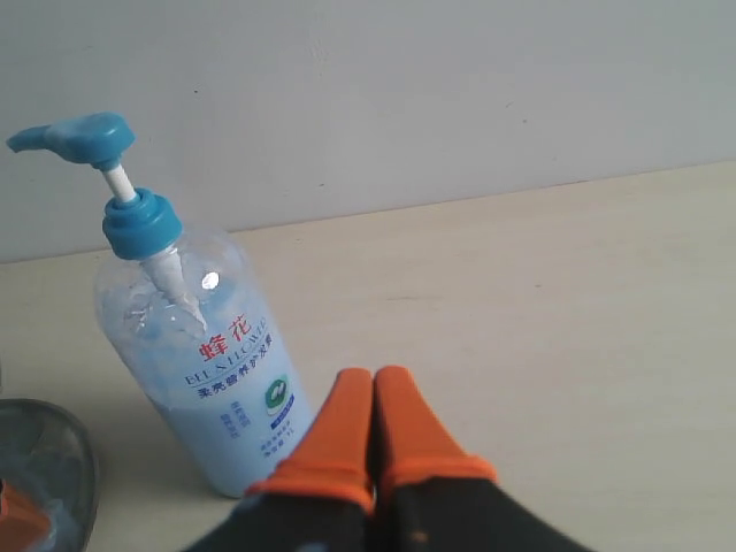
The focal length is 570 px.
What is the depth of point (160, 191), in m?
0.60
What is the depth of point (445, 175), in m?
0.58
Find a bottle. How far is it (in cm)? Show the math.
Location: (185, 316)
Edge pixels: (104, 330), (236, 245)
Apparent span = sqrt((236 - 104)^2 + (330 - 245)^2) = 157 px
Actual span: about 8.1 cm
Distance from the camera = focal length * actual span / apparent span = 570 * 8.1 / 157 = 29.4 cm
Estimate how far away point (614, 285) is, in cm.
46.7
